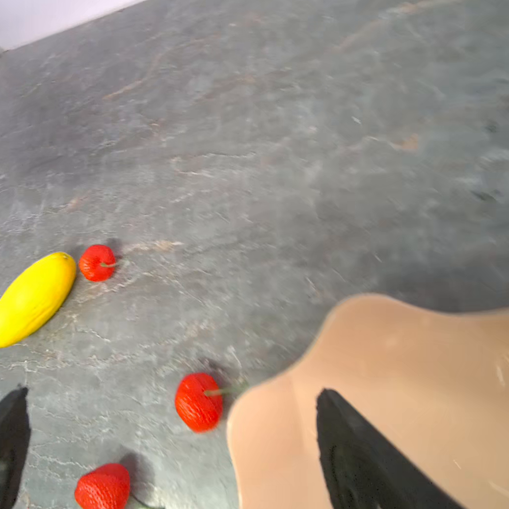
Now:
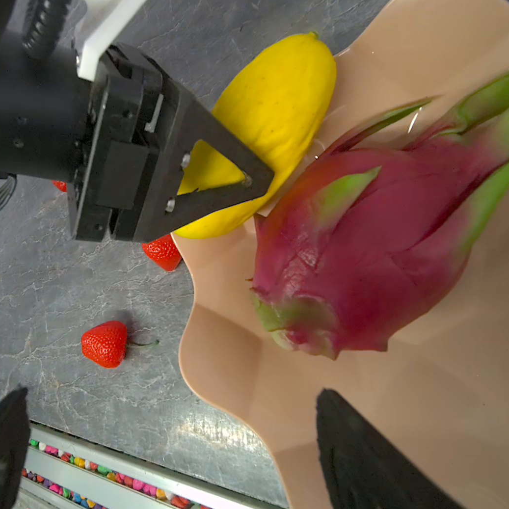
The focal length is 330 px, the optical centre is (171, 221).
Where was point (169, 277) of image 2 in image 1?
[191, 436]
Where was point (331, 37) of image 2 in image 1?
[421, 251]
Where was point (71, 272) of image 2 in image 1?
[74, 370]
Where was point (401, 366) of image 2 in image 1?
out of view
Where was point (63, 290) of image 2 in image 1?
[60, 388]
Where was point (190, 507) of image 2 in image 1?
out of view
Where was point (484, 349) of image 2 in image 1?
out of view
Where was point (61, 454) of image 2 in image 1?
out of view
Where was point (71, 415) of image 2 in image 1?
out of view
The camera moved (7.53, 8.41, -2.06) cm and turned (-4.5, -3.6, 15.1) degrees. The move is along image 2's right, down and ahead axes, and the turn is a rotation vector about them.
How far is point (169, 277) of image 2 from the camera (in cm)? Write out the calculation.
Match in image 1: (191, 436)
Lens distortion: small, but non-square pixels can throw off triangulation
Estimated depth ≈ 30.1 cm
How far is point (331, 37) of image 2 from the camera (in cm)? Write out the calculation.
Match in image 1: (421, 251)
Lens distortion: small, but non-square pixels can throw off triangulation
Estimated depth ≈ 25.3 cm
